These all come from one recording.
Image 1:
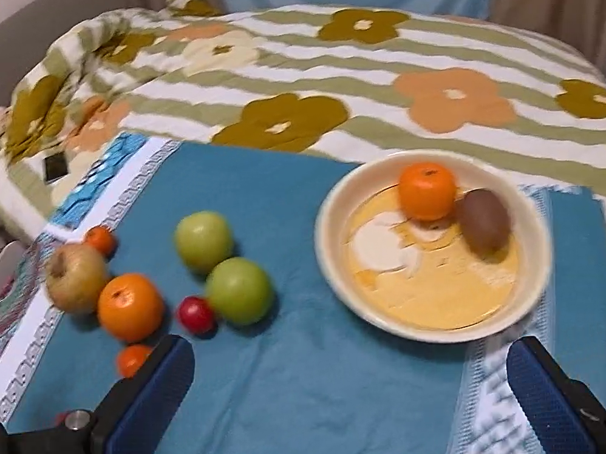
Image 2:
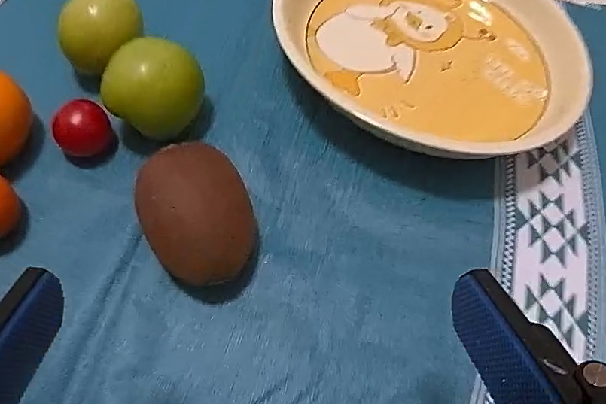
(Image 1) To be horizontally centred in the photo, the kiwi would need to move left.
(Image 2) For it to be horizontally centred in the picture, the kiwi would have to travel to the right.
